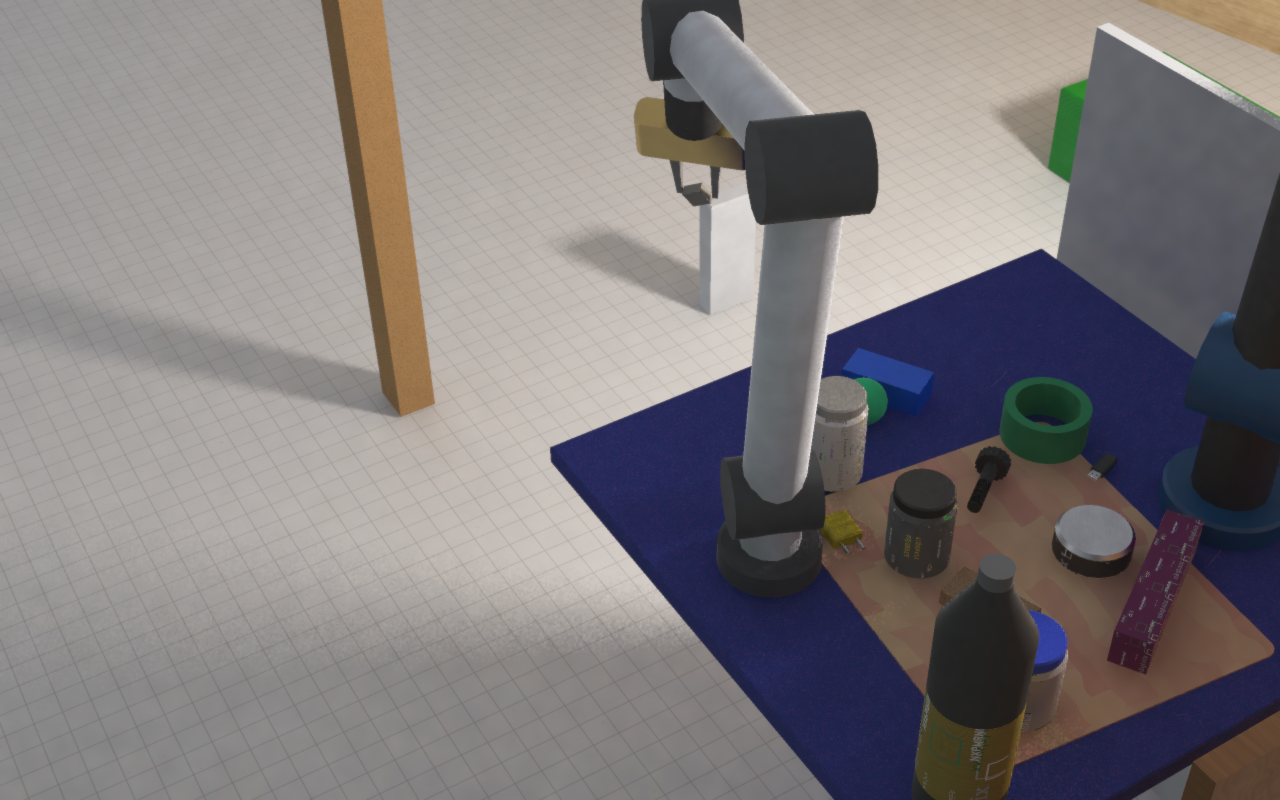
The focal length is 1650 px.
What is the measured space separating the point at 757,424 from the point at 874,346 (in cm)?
52.0

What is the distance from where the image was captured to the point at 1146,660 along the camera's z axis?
5.426ft

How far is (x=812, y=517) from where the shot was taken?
1703 millimetres

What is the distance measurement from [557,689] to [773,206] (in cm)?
153.0

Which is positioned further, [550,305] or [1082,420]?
[550,305]

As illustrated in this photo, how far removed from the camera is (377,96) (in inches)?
110.69

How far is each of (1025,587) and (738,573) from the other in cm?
30.8

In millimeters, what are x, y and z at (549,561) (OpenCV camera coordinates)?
(-161, 288, 2942)

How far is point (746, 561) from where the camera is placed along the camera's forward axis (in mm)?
1751

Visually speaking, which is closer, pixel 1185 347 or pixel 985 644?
pixel 985 644

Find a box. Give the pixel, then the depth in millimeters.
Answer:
[1155,592], 1690 millimeters

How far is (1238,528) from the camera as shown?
5.833ft

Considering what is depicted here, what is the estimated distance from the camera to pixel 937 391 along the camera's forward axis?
2.016 metres

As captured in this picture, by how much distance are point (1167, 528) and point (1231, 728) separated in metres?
0.234

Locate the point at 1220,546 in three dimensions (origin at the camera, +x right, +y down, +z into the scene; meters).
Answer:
(0.632, 0.159, 1.795)

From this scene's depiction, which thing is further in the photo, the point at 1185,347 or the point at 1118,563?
the point at 1185,347

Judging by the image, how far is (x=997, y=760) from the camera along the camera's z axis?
4.785ft

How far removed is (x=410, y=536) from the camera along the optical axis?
118.01 inches
